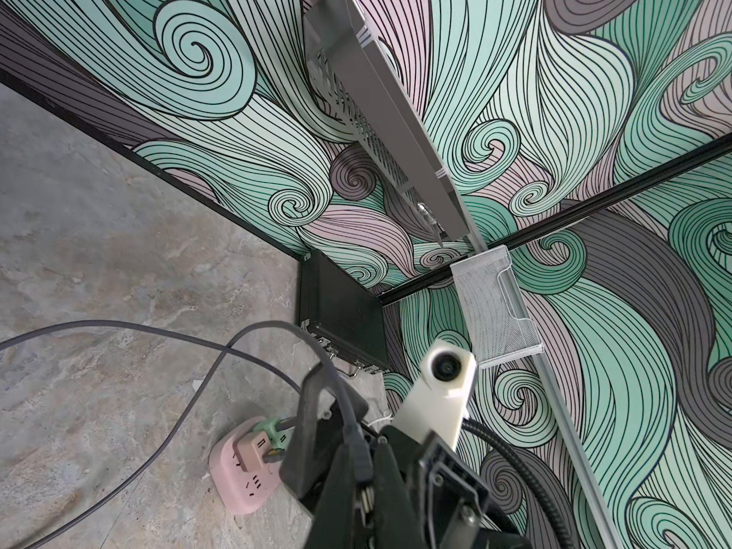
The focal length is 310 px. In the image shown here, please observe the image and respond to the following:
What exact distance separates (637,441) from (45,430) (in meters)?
0.942

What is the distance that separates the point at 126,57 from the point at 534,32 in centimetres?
58.0

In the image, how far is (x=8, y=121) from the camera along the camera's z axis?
372 millimetres

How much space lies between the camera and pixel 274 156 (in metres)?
0.575

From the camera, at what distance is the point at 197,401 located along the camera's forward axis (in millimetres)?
432

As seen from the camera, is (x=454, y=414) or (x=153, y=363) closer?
(x=454, y=414)

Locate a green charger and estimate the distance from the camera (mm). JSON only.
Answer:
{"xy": [270, 431], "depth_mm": 424}

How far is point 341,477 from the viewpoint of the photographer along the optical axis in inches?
3.01

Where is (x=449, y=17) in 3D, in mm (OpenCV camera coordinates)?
(114, -332, 431)

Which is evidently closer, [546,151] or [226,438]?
[226,438]

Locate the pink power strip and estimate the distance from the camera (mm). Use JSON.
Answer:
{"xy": [240, 474], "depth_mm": 414}

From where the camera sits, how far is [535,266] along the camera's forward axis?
84.4cm

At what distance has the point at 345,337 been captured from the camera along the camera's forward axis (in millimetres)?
691

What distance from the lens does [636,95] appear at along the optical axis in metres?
0.579

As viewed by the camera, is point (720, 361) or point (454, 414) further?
point (720, 361)

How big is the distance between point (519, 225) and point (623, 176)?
0.245m

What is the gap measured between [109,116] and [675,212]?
113.4cm

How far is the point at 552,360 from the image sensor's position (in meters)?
0.748

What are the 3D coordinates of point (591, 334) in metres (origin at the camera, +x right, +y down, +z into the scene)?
(0.530, 0.133, 0.725)
